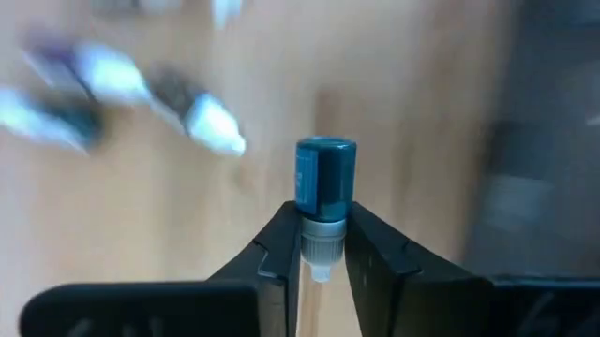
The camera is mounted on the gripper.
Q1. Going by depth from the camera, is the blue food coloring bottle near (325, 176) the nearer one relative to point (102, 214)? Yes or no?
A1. Yes

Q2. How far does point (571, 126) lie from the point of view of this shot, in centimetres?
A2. The camera is 14.6 cm from point (571, 126).

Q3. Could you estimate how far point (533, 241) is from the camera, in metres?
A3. I'd estimate 0.156 m.

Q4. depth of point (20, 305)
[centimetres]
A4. Approximately 16.5 cm.

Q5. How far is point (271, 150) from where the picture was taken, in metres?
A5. Depth: 0.150 m.

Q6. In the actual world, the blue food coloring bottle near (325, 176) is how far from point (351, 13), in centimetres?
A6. approx 9.4 cm

